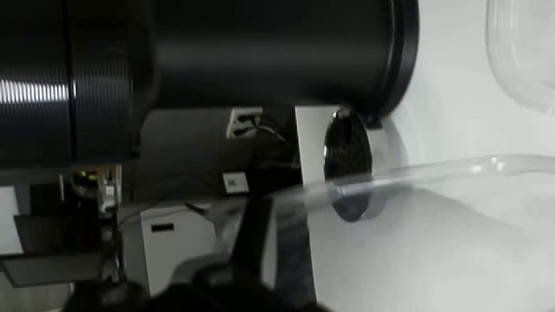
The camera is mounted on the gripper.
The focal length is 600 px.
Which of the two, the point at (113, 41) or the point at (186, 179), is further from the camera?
The point at (186, 179).

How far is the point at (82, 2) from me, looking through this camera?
~14.4 inches.

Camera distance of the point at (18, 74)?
~14.0 inches.

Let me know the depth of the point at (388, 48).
~17.2 inches.

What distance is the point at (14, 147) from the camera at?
~14.9 inches.

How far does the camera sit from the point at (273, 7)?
~16.2 inches.

